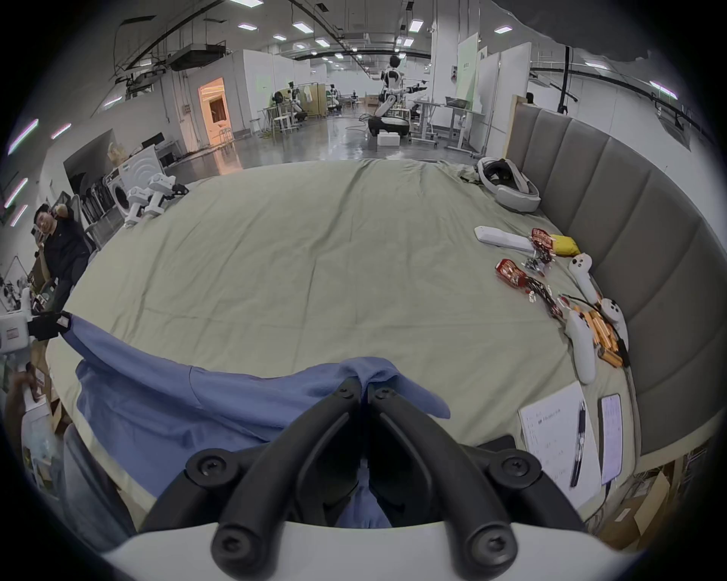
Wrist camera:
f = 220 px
How much more distant from the viewpoint is the point at x=370, y=156 than the point at x=310, y=225? Roughly 79.2 inches farther from the camera.
Please determine whether the point at x=523, y=255 is closer to the camera than the point at x=445, y=306. No
From the camera's viewpoint, is the point at x=407, y=280 closer in than the point at x=286, y=114? Yes
depth from camera for the point at x=537, y=285 The depth is 12.8 inches.
How far would I have to move to get from the point at x=537, y=285 to the point at x=310, y=225 in a straight line? Close to 19.2 inches.
If you stretched a string from the point at x=407, y=280 straight to the point at x=370, y=156, how long would it be? Best guess: 108.1 inches.
How far does the point at x=445, y=306 sit from the point at x=286, y=114? That's roughly 251.2 inches.
